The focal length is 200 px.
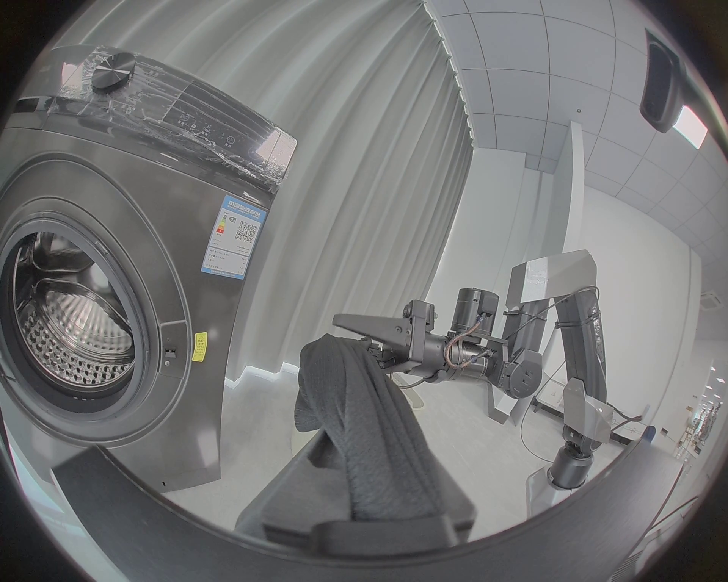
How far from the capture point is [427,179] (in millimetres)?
1392

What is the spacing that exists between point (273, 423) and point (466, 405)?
144.7cm

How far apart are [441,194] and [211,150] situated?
6.410 feet

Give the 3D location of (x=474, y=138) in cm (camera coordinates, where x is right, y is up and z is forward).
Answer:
(149.3, 204.2, 201.9)

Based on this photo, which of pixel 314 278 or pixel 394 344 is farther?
pixel 314 278

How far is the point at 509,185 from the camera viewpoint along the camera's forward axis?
1959 millimetres

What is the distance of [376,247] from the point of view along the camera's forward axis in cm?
123.5

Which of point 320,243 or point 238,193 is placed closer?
point 238,193

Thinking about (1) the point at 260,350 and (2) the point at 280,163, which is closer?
(2) the point at 280,163

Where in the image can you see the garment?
(379, 440)

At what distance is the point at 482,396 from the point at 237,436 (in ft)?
6.73

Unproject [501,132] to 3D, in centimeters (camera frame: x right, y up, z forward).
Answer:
(168.4, 192.5, 166.9)

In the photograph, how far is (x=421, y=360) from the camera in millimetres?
179

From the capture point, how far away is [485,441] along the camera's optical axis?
0.92 m

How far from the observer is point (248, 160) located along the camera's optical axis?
0.683ft

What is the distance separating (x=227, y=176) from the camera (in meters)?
0.20

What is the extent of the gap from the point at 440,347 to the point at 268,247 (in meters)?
0.69

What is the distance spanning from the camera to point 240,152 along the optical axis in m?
0.20
